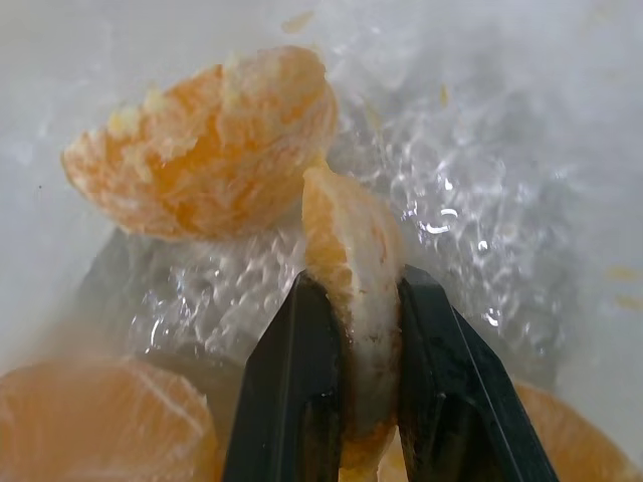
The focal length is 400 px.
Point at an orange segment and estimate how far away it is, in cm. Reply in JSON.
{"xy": [206, 161], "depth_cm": 7.7}
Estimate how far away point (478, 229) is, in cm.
11.5
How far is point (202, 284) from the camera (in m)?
0.116
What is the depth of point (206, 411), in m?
0.081
